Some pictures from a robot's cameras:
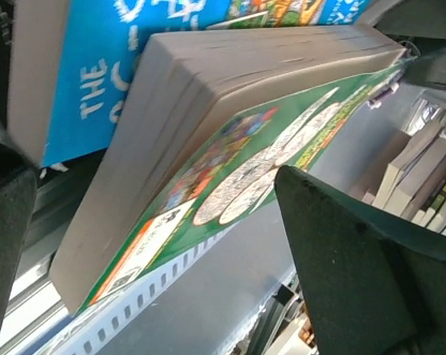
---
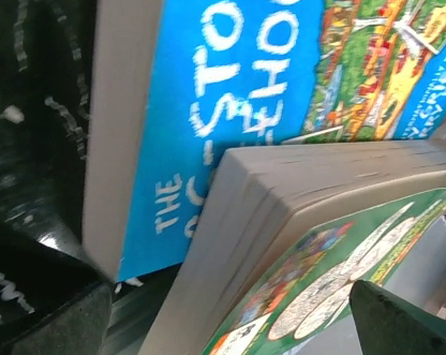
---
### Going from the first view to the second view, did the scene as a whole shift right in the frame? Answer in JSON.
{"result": "yes"}

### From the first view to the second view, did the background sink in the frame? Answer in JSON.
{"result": "yes"}

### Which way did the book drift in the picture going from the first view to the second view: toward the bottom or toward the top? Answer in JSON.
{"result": "toward the bottom"}

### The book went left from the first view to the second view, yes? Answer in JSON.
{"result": "no"}

